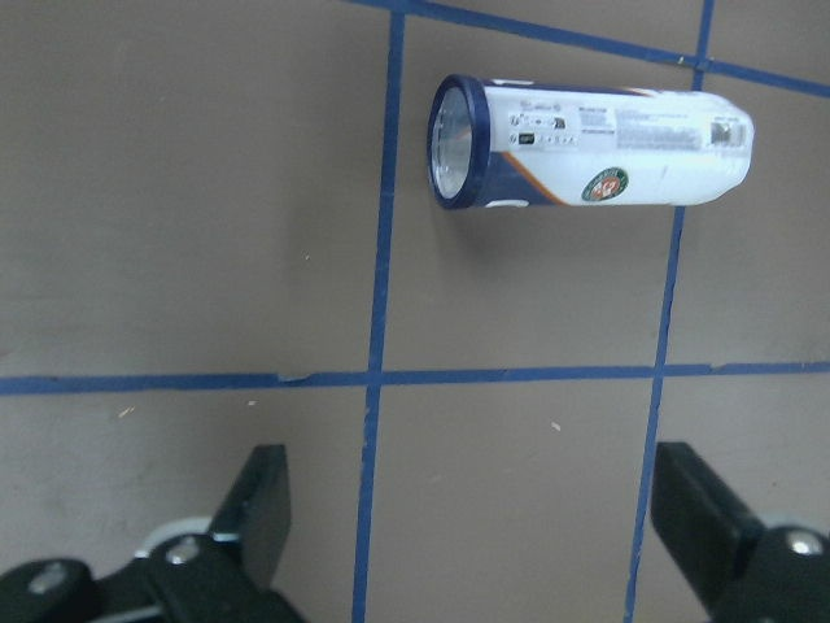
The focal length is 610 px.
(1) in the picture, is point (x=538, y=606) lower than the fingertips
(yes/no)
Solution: yes
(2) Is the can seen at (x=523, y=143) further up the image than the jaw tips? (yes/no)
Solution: yes
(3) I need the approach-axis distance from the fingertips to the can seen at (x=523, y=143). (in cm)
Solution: ~21 centimeters
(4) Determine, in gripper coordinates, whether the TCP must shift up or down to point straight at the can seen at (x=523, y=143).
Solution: up
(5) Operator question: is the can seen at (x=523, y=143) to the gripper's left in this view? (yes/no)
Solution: no
